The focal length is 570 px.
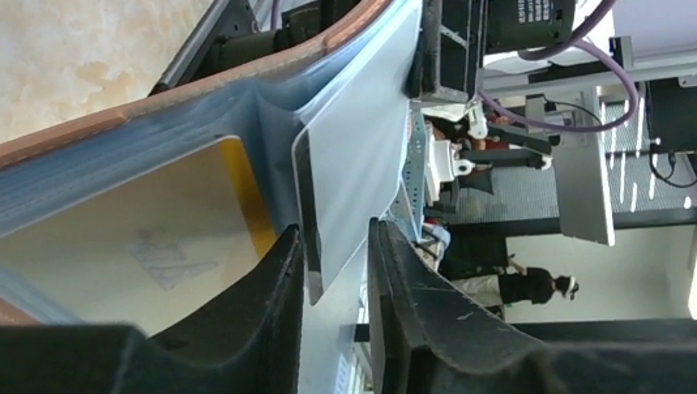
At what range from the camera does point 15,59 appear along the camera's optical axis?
0.289 m

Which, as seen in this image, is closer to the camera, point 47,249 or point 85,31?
point 47,249

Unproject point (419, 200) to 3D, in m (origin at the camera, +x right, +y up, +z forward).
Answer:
(0.124, -0.004, 0.990)

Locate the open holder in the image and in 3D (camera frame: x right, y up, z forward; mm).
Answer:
(107, 148), at (-52, 11, 121)

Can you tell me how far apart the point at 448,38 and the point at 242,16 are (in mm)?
364

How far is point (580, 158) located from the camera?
3.411ft

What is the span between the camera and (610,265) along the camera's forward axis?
16.414ft

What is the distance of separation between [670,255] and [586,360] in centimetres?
573.4

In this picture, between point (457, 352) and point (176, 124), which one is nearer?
point (457, 352)

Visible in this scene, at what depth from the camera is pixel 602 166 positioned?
0.978 m

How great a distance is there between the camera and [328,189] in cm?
15.6

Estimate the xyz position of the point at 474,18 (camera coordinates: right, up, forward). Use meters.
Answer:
(0.053, 0.076, 0.235)

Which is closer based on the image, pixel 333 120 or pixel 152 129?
pixel 152 129

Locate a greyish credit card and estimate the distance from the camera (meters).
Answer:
(349, 161), 0.162 meters

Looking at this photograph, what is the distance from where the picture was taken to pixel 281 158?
0.144 m

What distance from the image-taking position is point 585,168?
1.026m

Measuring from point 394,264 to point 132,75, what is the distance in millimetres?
327

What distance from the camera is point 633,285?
196.49 inches

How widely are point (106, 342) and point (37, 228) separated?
0.340ft
